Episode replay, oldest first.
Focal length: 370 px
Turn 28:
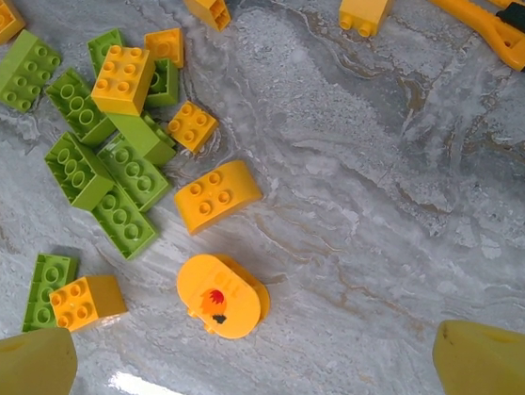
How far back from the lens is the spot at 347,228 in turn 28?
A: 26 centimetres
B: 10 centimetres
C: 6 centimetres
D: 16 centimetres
A
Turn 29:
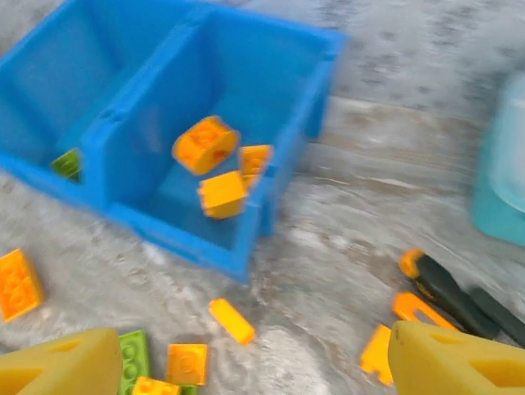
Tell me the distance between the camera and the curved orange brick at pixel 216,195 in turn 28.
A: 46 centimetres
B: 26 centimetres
B
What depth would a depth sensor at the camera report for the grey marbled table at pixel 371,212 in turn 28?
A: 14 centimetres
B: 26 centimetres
B
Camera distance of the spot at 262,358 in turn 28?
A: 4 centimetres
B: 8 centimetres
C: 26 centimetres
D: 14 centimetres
C
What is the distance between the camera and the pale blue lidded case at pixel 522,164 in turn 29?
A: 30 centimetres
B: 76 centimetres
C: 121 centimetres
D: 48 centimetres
A
